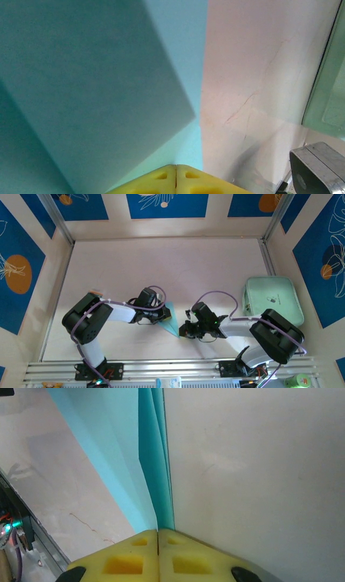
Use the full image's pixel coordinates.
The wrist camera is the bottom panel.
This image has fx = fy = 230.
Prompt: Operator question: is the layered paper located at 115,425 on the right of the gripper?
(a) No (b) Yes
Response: (a)

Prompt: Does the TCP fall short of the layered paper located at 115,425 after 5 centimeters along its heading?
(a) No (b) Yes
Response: (a)

